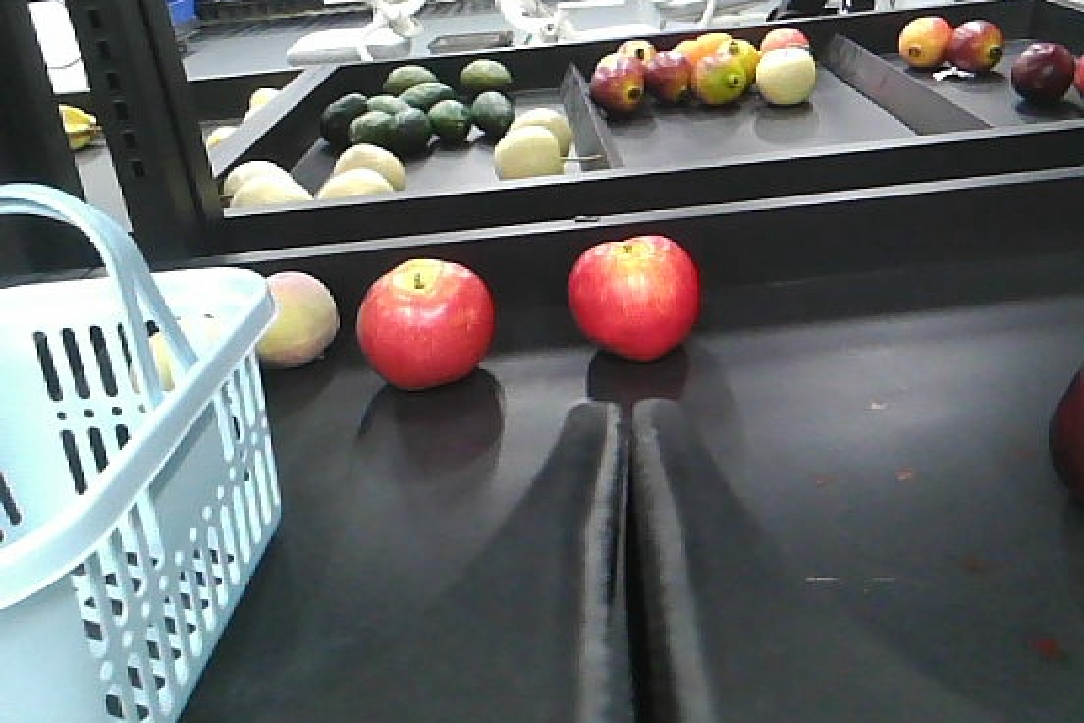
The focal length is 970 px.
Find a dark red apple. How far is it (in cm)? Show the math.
Location: (1045, 65)
Endpoints: (1042, 42), (1042, 103)
Size in pixels = 103 - 42 = 61 px
Actual size ≈ 7.6 cm
Distance from the camera = focal length × actual size / size in pixels = 970 × 7.6 / 61 = 120.9 cm
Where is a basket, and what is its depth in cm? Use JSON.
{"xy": [138, 488], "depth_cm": 38.5}
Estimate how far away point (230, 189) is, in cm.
100.5
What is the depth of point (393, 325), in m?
0.685
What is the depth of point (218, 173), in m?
1.074
